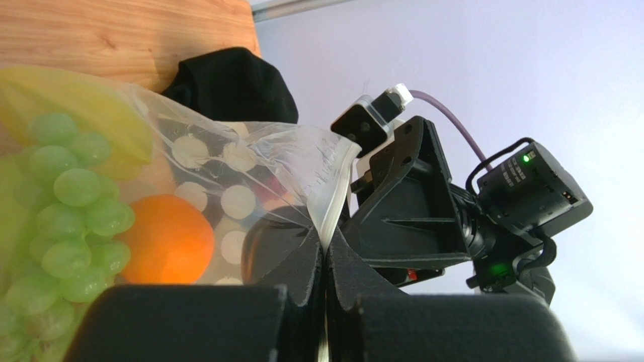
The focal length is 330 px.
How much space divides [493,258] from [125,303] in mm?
311

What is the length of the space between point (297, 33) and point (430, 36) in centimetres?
28.4

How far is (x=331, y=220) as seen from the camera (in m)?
0.128

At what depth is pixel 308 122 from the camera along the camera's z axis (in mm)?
773

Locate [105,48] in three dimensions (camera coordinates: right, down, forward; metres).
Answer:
(-0.214, -0.131, 0.312)

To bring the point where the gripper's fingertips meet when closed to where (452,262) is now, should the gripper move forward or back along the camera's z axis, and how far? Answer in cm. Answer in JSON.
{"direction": "forward", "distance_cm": 2.8}

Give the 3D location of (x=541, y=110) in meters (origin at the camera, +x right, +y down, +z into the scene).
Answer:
(0.449, -0.153, 0.677)

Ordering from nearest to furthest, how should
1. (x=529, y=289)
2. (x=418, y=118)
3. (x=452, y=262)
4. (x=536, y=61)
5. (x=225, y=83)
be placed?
(x=452, y=262)
(x=418, y=118)
(x=529, y=289)
(x=225, y=83)
(x=536, y=61)

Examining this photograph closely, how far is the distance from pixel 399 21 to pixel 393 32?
0.024 meters

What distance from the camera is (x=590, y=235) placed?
0.747 meters

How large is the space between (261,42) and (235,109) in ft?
1.274

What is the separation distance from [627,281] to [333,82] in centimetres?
84.2

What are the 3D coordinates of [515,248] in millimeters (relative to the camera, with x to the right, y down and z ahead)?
(162, 55, 278)

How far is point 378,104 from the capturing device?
273 millimetres

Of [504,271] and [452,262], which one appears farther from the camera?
[504,271]

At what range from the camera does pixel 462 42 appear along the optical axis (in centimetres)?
66.1

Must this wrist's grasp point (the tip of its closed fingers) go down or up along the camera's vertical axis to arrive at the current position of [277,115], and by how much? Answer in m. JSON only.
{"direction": "up", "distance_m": 0.107}

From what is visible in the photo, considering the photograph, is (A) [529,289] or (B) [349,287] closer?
(B) [349,287]

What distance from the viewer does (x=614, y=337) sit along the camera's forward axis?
32.56 inches

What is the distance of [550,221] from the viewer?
9.85 inches

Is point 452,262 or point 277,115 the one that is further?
point 277,115

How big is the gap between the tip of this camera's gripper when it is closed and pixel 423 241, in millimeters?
68

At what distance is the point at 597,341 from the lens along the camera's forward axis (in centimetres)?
83.9

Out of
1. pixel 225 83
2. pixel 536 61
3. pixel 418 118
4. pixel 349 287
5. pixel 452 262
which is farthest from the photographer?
pixel 536 61

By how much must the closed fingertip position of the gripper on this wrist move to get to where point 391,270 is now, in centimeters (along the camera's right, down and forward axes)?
(4.2, 3.6, 5.6)

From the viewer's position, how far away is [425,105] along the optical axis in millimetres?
716

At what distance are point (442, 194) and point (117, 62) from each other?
0.333 metres
